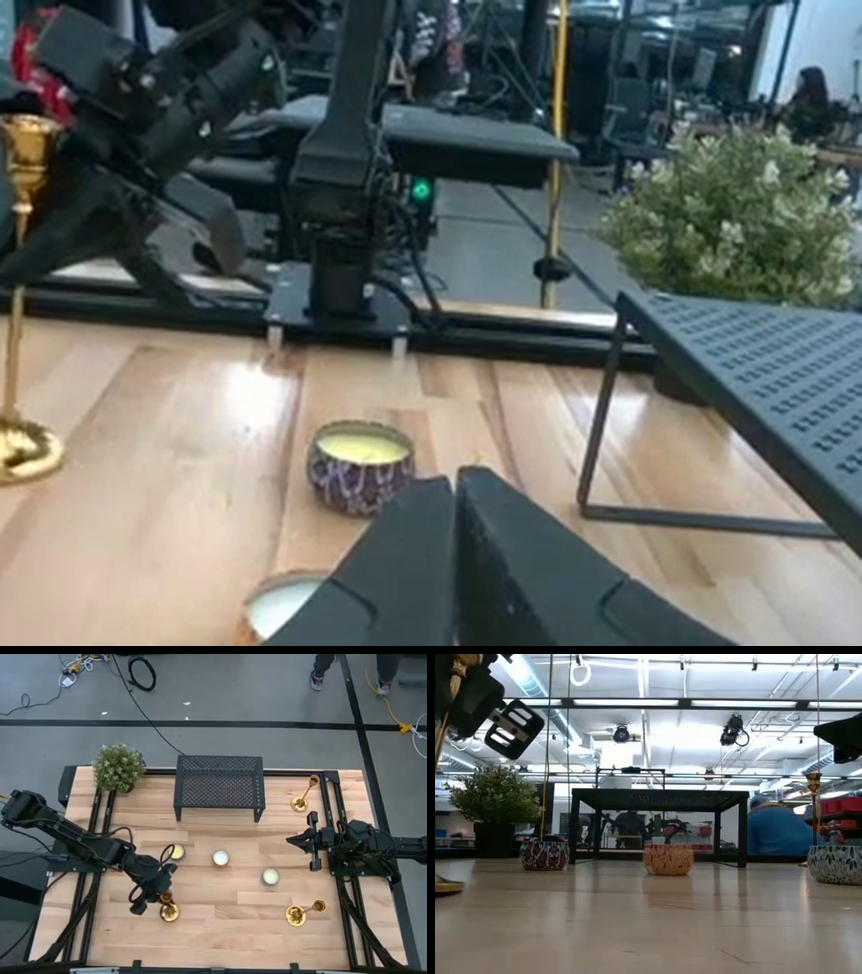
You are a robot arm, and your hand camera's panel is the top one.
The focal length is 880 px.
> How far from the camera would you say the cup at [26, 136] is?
Looks like 46 cm.
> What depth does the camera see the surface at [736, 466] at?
About 62 cm from the camera.
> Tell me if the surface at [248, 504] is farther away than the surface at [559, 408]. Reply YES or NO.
NO.
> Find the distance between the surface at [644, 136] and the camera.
Estimated at 532 cm.
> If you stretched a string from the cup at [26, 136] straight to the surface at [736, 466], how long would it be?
The distance is about 50 cm.
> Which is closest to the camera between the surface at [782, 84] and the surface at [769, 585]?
That would be the surface at [769, 585].
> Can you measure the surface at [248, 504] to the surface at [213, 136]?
About 21 cm, straight-line.
